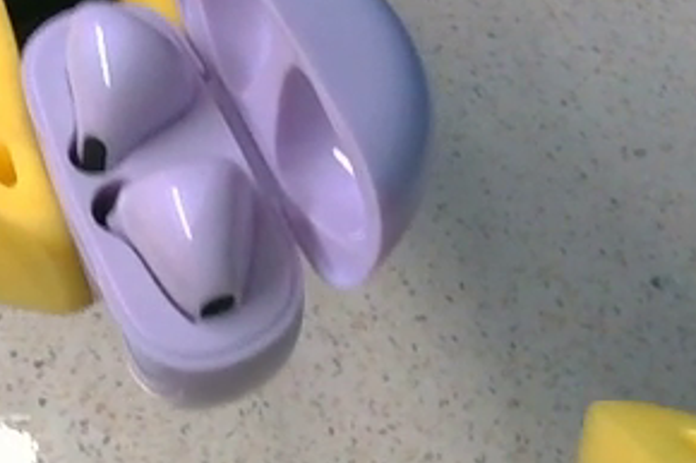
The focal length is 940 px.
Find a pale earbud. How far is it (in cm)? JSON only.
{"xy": [133, 80], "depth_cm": 10.0}
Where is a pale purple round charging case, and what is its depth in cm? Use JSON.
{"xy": [315, 92], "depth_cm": 9.8}
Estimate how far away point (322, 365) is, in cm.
36.1
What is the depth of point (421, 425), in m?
0.339
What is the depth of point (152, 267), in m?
0.096
